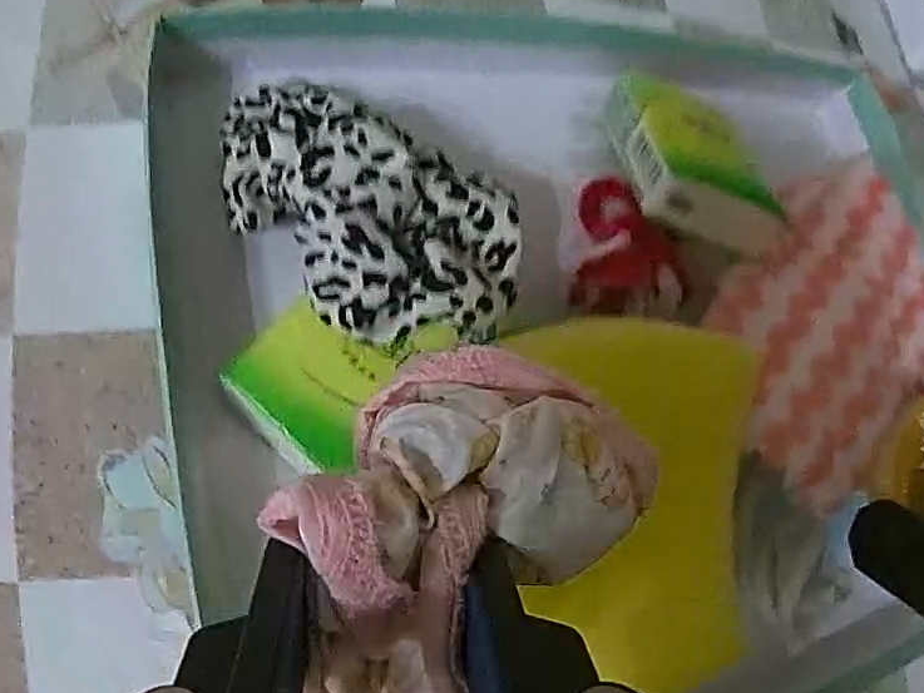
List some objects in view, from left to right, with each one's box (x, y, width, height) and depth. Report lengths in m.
black white spotted cloth: [221, 83, 301, 262]; 0.173 m
green yellow box: [221, 302, 237, 172]; 0.181 m
red toy: [569, 177, 118, 141]; 0.213 m
green yellow box: [603, 71, 183, 185]; 0.204 m

